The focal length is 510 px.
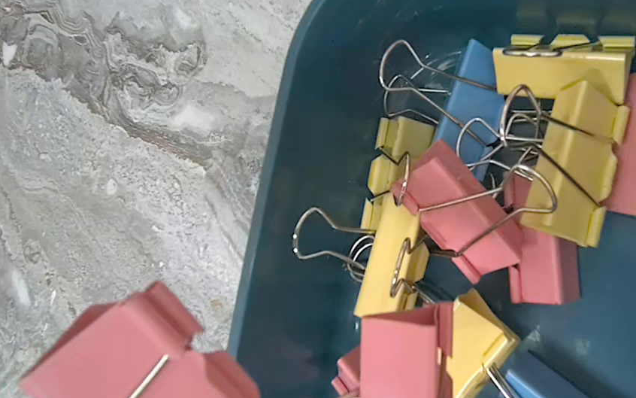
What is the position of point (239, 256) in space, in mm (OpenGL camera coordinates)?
(-40, -30, -304)

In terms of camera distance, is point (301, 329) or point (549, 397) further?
point (301, 329)

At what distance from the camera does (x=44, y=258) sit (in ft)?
1.367

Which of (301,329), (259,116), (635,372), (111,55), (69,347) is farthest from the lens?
(111,55)

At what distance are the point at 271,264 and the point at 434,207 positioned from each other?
68mm

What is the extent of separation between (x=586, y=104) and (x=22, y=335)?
1.348 feet

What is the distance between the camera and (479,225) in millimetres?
181

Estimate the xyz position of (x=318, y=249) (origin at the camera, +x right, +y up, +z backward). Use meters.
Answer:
(0.002, -0.020, -0.225)

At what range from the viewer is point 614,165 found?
0.534ft

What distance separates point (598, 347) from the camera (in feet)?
0.586

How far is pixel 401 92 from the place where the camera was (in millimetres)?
233

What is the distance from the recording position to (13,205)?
45.0cm

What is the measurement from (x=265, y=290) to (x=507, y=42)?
14.1cm

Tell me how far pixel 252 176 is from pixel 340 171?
0.293 ft

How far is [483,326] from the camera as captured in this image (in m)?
0.183

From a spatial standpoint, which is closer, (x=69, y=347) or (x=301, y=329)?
(x=69, y=347)

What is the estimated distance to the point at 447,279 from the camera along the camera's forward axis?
218mm

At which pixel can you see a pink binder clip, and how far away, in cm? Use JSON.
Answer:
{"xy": [152, 397], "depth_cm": 10.9}
